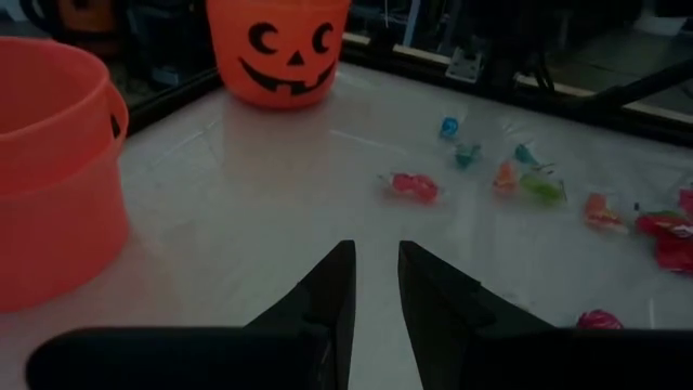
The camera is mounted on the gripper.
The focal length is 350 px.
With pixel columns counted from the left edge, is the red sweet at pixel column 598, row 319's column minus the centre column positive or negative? positive
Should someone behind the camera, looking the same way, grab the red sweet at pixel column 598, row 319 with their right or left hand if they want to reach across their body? left
